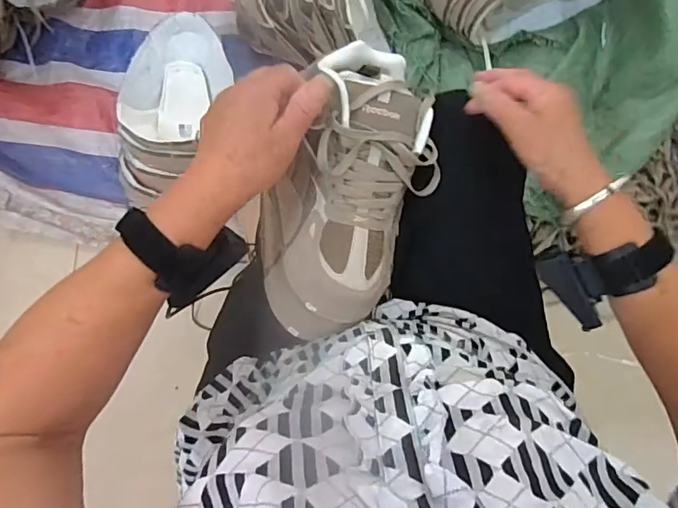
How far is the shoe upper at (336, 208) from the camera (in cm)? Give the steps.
Endpoints: (400, 57), (293, 336)
True size ≈ 26.1 cm
Size in the image = √((400 - 293)² + (336 - 57)²) = 299 px
Focal length ≈ 480 px
Depth = focal length × true size / size in the image = 480 × 26.1 / 299 = 41.9 cm
